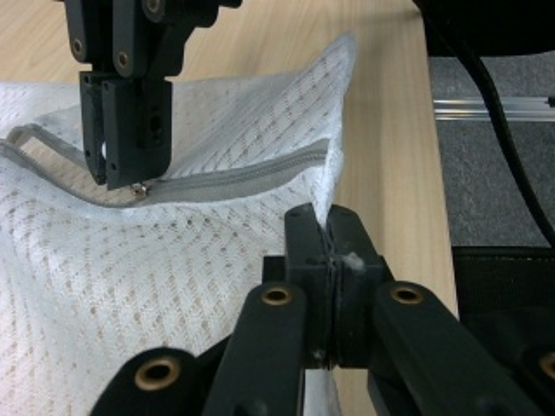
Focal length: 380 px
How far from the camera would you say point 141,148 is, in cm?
13.6 centimetres
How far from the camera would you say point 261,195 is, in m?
0.155 metres
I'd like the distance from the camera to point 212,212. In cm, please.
15.7 centimetres
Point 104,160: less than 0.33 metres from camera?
yes
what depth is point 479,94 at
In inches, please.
43.7 inches
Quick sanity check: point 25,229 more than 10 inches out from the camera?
no
